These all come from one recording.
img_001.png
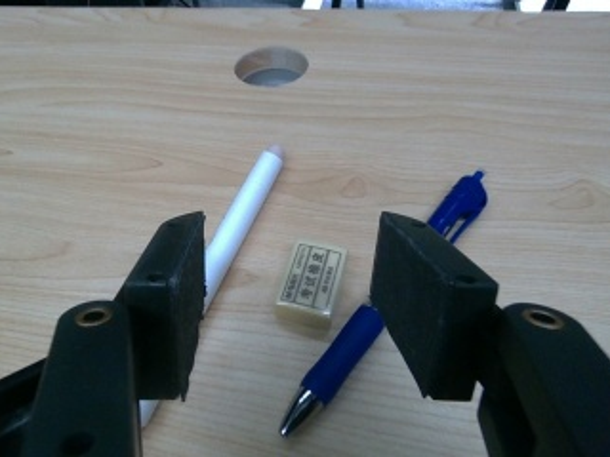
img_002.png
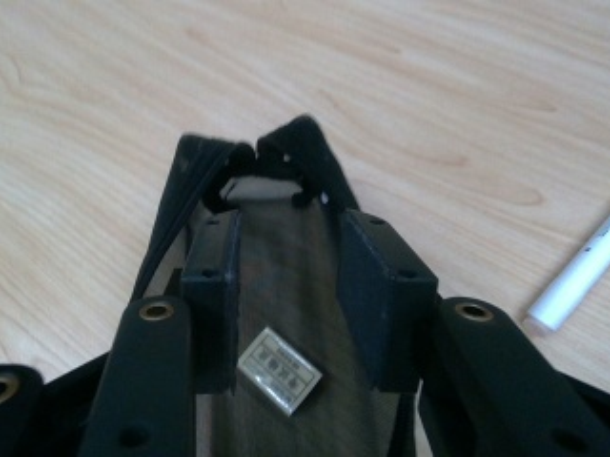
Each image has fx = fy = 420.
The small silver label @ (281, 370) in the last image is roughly 0.032 m across.
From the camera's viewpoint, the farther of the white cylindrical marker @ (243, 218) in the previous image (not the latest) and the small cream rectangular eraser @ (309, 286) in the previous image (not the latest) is the white cylindrical marker.
